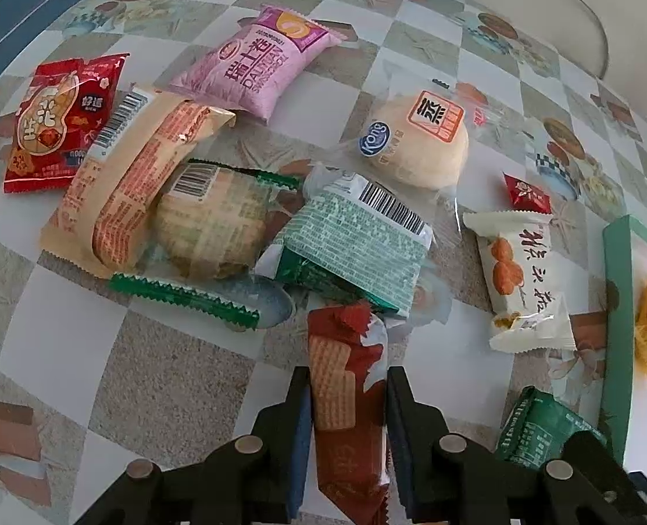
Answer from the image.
For the surface at 248,36 and the surface at 114,396, whose distance to the camera is larger?
[A] the surface at 114,396
[B] the surface at 248,36
[B]
From where the camera stands, is the surface at 55,180 or the surface at 406,24 closer?
[A] the surface at 406,24
[B] the surface at 55,180
[B]
So how far is the surface at 561,373 from the surface at 406,24?
[A] 0.589 metres
[B] 1.118 metres
[C] 0.164 metres
[D] 0.311 metres
[D]
What's the distance to the surface at 561,373 from the camera position?
[A] 0.178 metres
[B] 0.094 metres
[A]
Is the surface at 158,284 at a shallower depth than the surface at 624,171?
[A] No
[B] Yes
[B]
If you stretched a string from the surface at 114,396 straight to the surface at 158,284, how long would it be?
[A] 0.112 metres
[B] 0.057 metres
[B]
